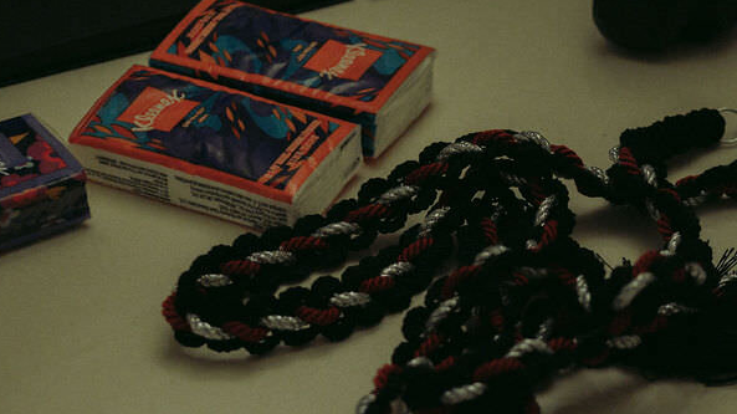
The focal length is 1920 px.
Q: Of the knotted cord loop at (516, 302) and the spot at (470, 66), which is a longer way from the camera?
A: The spot at (470, 66), it's more distant.
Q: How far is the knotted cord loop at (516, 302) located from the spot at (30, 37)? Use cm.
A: That's roughly 24.9 cm.
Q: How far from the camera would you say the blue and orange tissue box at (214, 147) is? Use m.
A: Roughly 0.686 m from the viewpoint.
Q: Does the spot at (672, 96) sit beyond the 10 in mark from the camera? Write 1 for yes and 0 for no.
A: 1
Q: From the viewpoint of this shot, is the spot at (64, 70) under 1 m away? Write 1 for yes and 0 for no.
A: 1
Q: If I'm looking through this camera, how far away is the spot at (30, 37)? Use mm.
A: Roughly 769 mm from the viewpoint.
